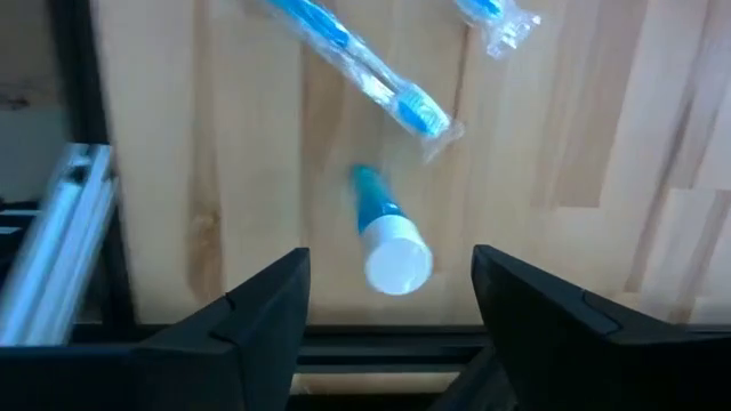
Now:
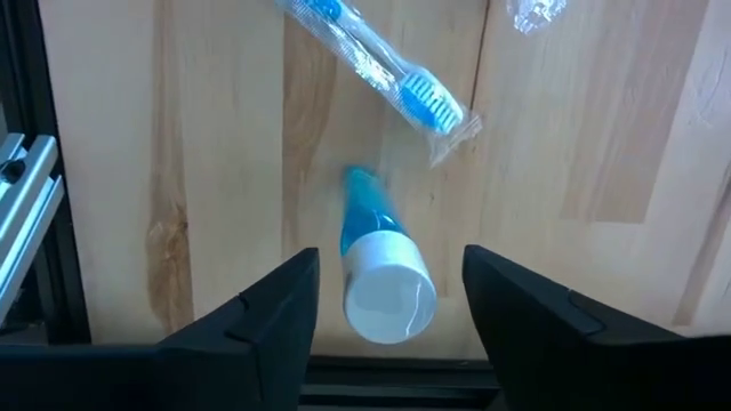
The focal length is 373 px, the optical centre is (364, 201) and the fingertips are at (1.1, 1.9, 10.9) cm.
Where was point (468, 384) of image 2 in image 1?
[455, 343]
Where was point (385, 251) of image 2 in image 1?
[392, 230]
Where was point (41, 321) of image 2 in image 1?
[99, 303]
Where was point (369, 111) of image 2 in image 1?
[372, 120]
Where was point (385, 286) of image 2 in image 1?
[395, 256]
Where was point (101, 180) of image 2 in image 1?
[149, 181]
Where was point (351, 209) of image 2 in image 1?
[363, 199]
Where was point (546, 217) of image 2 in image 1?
[519, 204]
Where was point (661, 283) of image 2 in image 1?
[614, 257]
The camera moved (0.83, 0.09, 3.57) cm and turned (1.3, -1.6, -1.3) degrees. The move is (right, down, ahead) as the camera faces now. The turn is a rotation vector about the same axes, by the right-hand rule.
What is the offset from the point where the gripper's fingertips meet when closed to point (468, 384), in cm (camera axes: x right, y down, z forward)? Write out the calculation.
In image 1: (455, 343)
Lens distortion: small
Without the rotation = (455, 343) rotated by (-1.3, 1.6, 1.3) degrees = (464, 356)
Disparity in y = 356 - 384 = -28 px
Pixels from centre = 356 - 201 = 155 px
Depth = (focal length * move down - pixels from centre * move ahead) / disparity = (373 * 0.09 - 155 * 3.57) / (-28) = (33.57 - 553.35) / (-28) = -519.78 / (-28) = 18.6 cm
Right of the camera = (x - centre x) * depth / focal length = (468 - 364) * 18.6 / 373 = 5.2 cm
Down from the camera = (y - centre y) * depth / focal length = (384 - 201) * 18.6 / 373 = 9.1 cm
Offset = (right, down, depth) - fingertips = (5.2, 9.1, 18.6) - (1.1, 1.9, 10.9) = (4.1, 7.2, 7.7) cm
Would the fingertips close on that exact spot? no
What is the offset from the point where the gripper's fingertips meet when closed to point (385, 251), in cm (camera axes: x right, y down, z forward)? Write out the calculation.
In image 1: (392, 230)
Lens distortion: small
Without the rotation = (392, 230) rotated by (-1.3, 1.6, 1.3) degrees = (402, 239)
Disparity in x = 402 - 385 = 17 px
Pixels from centre = 402 - 364 = 38 px
Depth = (focal length * move right - pixels from centre * move ahead) / disparity = (373 * 0.83 - 38 * 3.57) / 17 = (309.59 - 135.66) / 17 = 173.93 / 17 = 10.2 cm
Right of the camera = (x - centre x) * depth / focal length = (385 - 364) * 10.2 / 373 = 0.6 cm
Down from the camera = (y - centre y) * depth / focal length = (251 - 201) * 10.2 / 373 = 1.4 cm
Offset = (right, down, depth) - fingertips = (0.6, 1.4, 10.2) - (1.1, 1.9, 10.9) = (-0.5, -0.5, -0.7) cm
Would the fingertips close on that exact spot? yes
